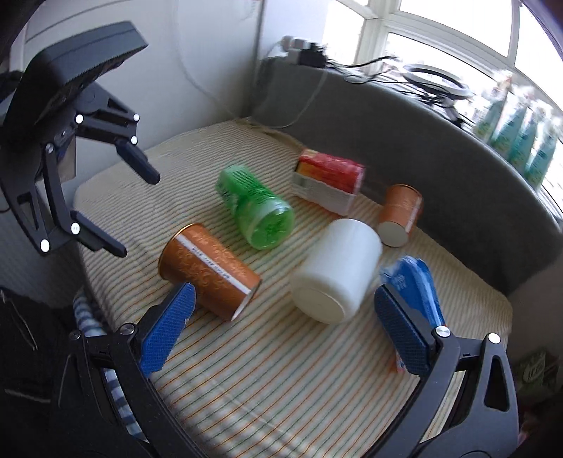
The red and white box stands 7.8 cm high.
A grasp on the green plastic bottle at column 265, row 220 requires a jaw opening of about 5.5 cm.
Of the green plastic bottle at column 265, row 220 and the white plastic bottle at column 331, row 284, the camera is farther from the green plastic bottle.
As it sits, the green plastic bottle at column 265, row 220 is 6.0 cm tall.
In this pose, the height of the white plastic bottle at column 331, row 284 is 6.7 cm.
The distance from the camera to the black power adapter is 38.8 cm.
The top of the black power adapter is 24.1 cm above the table.
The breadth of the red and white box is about 9.5 cm.
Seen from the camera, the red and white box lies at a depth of 28.6 cm.
